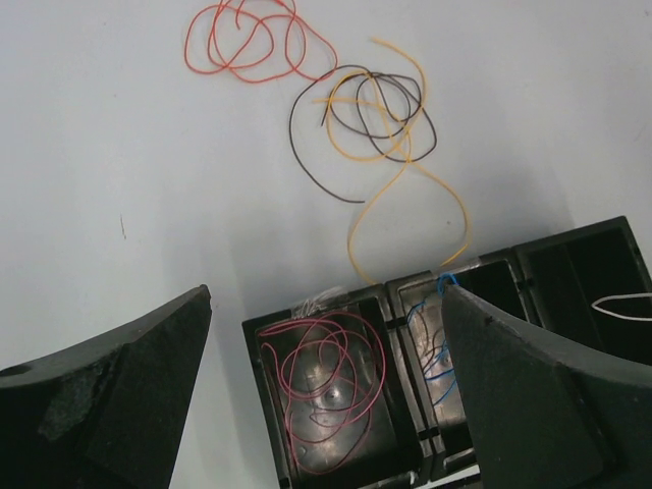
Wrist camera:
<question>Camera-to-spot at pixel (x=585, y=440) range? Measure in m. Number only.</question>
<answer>0.067</answer>
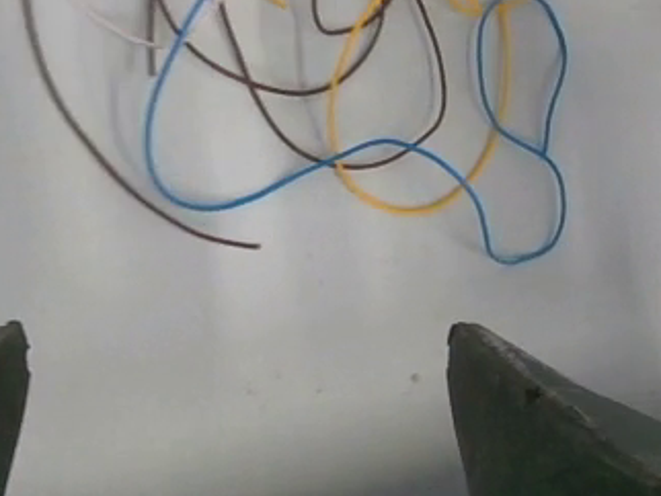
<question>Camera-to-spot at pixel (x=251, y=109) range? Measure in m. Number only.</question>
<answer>0.288</answer>
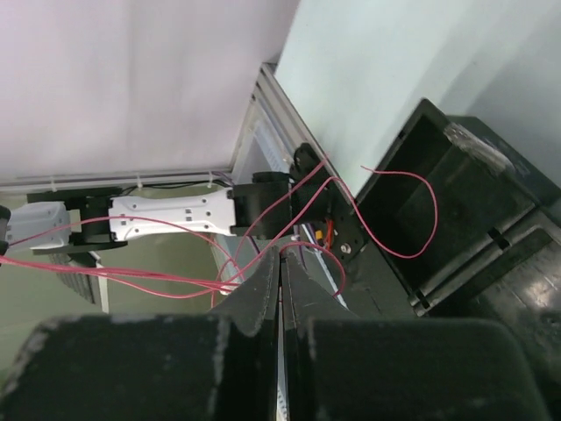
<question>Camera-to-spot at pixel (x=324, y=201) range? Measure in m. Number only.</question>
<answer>0.494</answer>
